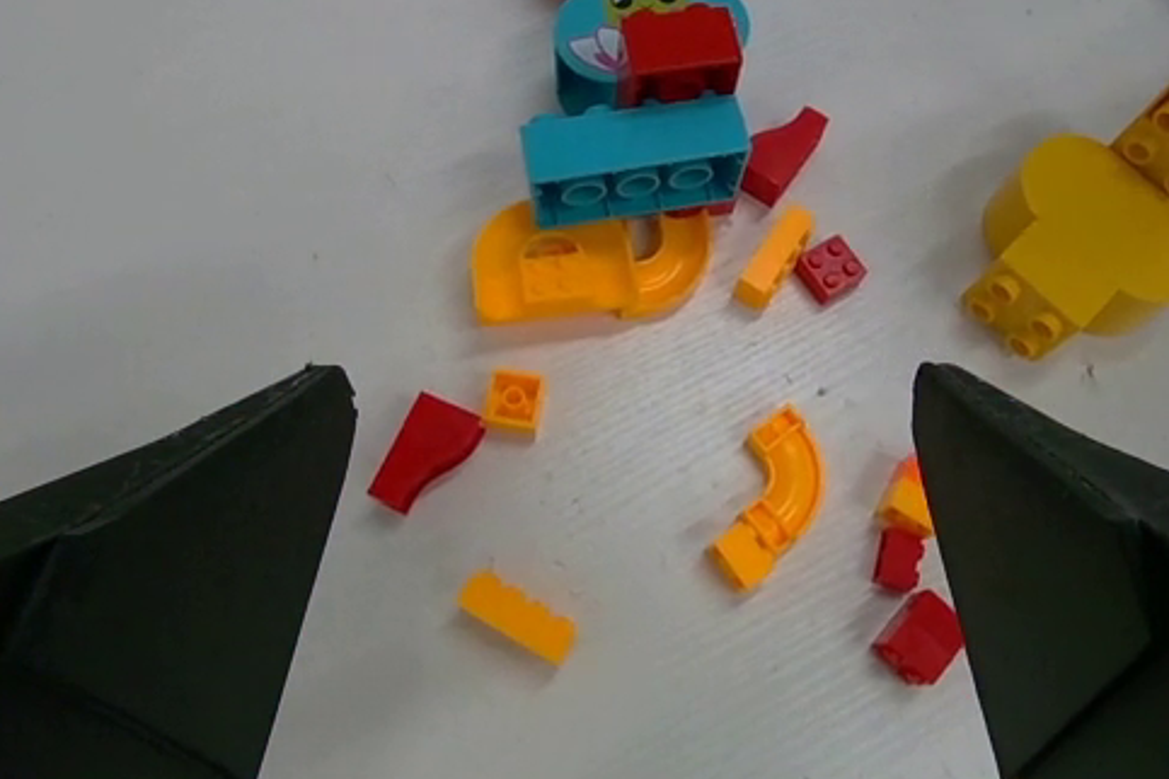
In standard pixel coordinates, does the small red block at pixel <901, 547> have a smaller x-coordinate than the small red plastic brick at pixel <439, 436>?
no

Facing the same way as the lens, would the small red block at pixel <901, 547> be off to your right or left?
right

